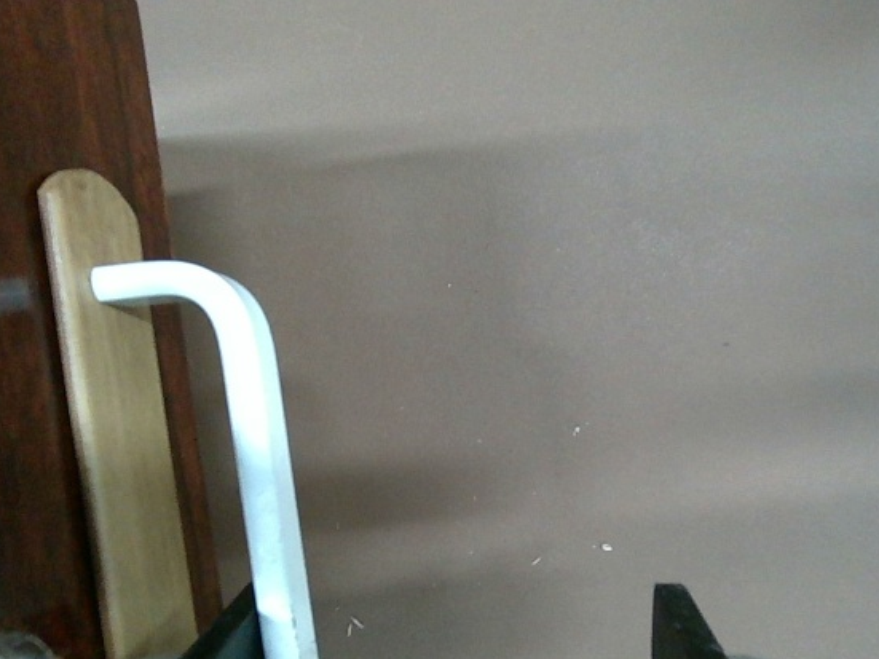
> the depth at the handle bar located at [257, 476]? In centimeters, please.
12.3 cm
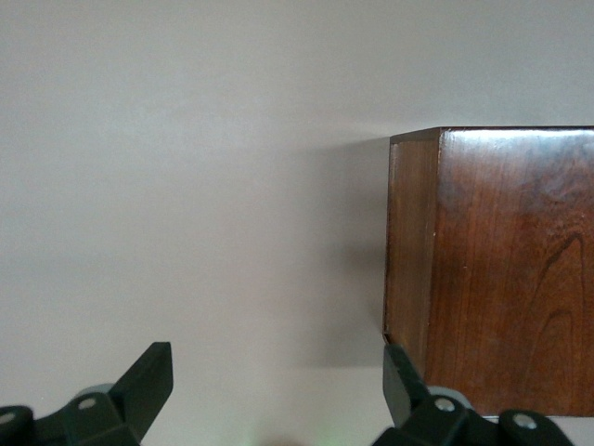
> the depth at the box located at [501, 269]? In centimeters, please.
40.0 cm
